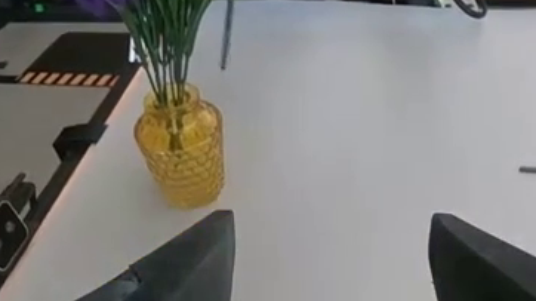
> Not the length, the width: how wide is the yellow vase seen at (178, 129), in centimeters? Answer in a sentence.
The span of the yellow vase seen at (178, 129) from edge to edge is 7 cm.
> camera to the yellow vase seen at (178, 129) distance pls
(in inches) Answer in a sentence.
The distance between the lens and the yellow vase seen at (178, 129) is 15 in.
